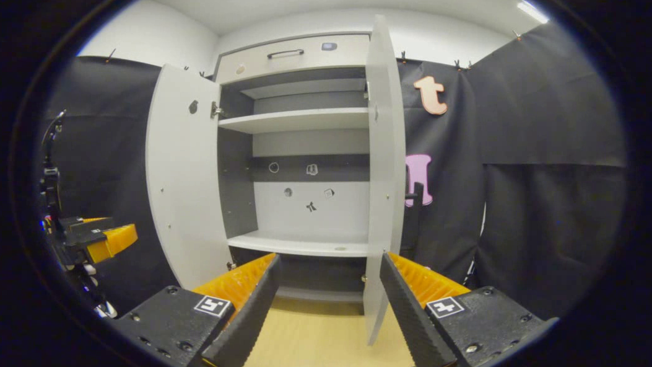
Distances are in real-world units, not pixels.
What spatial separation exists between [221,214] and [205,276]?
25.0 centimetres

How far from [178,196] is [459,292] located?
54.8cm

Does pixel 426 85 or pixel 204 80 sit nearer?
pixel 204 80

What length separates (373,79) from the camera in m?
0.36

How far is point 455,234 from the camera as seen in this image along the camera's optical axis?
0.99 meters

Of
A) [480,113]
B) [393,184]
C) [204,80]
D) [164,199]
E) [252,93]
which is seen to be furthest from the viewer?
[480,113]

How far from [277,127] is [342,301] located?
0.76 meters

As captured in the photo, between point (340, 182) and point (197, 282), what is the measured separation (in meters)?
0.69

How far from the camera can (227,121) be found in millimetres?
532

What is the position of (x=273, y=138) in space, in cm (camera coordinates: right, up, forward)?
(-23.2, 22.3, 82.9)

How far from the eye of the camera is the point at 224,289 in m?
0.09

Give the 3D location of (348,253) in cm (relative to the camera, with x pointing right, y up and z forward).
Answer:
(6.9, -24.3, 56.7)

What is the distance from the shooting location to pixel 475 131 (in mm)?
909

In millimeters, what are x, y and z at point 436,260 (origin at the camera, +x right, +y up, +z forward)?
(699, -558, 1028)

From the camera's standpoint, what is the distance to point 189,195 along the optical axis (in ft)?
1.44

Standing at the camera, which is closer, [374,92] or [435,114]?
[374,92]

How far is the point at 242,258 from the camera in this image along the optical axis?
687mm

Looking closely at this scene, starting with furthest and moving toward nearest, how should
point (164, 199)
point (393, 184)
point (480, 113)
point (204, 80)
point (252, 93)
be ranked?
point (480, 113)
point (252, 93)
point (204, 80)
point (164, 199)
point (393, 184)

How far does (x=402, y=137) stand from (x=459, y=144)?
1000mm

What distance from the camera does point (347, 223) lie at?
861 mm

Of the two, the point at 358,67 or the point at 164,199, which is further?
the point at 358,67

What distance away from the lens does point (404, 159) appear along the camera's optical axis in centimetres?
24.3

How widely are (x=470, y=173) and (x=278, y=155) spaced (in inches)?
41.67
